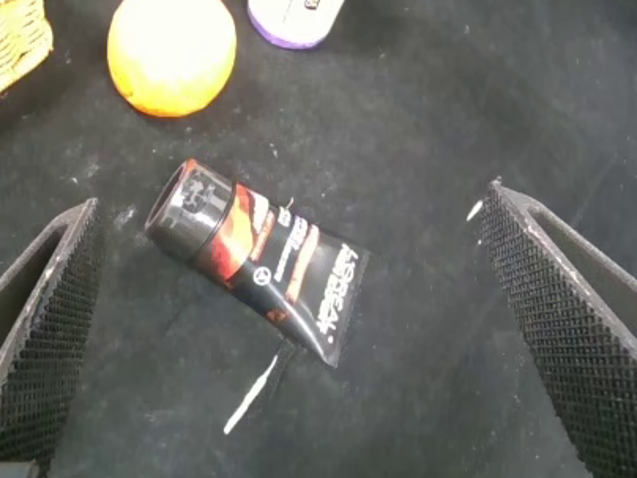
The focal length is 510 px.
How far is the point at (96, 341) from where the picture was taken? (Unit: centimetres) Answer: 24.6 centimetres
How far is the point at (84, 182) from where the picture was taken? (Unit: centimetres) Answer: 27.3 centimetres
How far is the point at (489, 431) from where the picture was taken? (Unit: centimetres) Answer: 31.5 centimetres
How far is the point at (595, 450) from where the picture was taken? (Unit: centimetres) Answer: 9.0 centimetres
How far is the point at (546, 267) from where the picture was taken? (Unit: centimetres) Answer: 10.0 centimetres
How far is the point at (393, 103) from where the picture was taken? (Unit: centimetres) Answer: 38.3 centimetres
